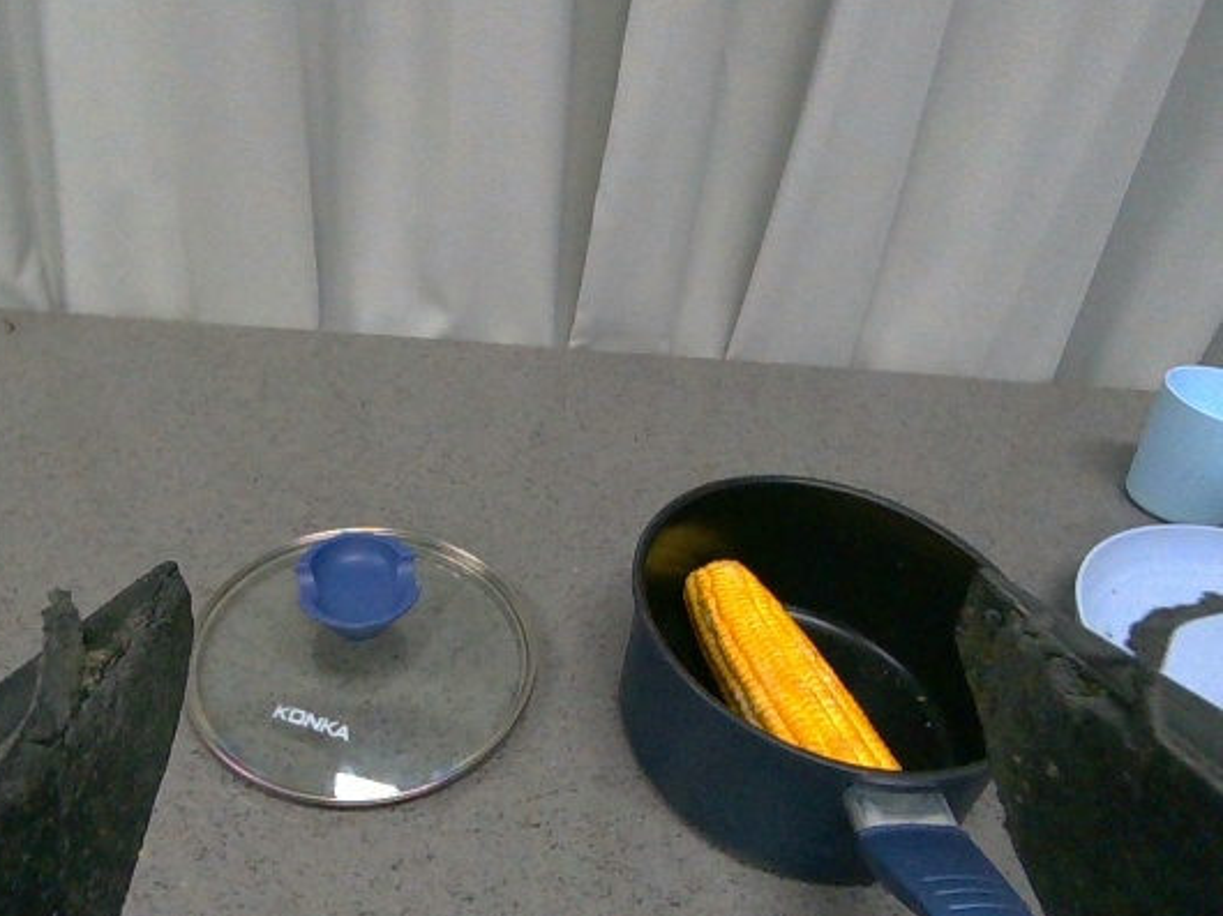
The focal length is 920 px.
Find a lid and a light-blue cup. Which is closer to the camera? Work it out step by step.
Lid: pixel (363, 667), depth ≈ 44.3 cm
Light-blue cup: pixel (1173, 483), depth ≈ 57.5 cm
Depths: 44.3 < 57.5
Answer: lid
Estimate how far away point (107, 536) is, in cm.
51.4
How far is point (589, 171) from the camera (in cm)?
65.4
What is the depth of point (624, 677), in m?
0.426
